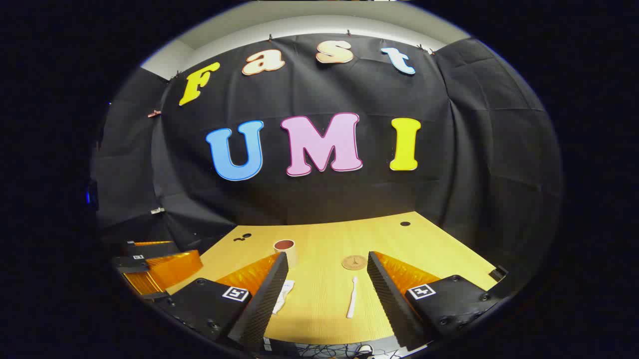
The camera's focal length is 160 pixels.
Query: At what distance from the camera does the coaster at pixel <353, 262> appear?
Result: About 0.493 m.
Query: At what distance from the camera does the toothbrush at pixel <353, 298> appear?
Result: About 0.321 m.
Query: At what distance from the camera does pixel <225, 231> appear?
Result: About 0.830 m.
Query: At what distance from the camera does pixel <378, 122> appear?
Result: About 0.681 m.
Query: At what distance from the camera does pixel <373, 296> appear?
Result: About 0.312 m.
Query: At what distance from the camera does pixel <428, 223> appear?
Result: About 0.663 m.
